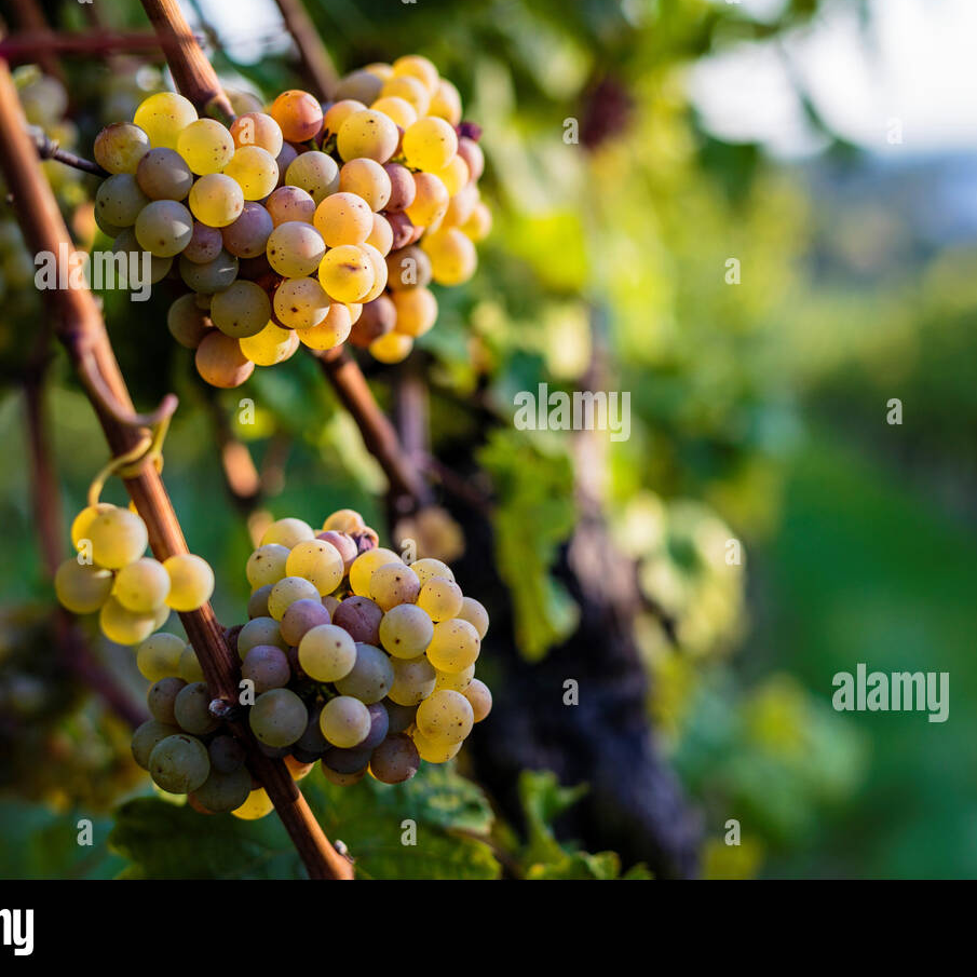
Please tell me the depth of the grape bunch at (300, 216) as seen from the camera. Maybe 347 millimetres.
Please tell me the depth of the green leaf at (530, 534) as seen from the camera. Maybe 551 millimetres.
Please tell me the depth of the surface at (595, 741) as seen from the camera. Maybe 673 millimetres.
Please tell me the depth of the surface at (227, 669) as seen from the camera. Maybe 339 millimetres.
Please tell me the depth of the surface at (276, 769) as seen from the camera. Maybe 344 millimetres.
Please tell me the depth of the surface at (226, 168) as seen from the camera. Maybe 341 millimetres.
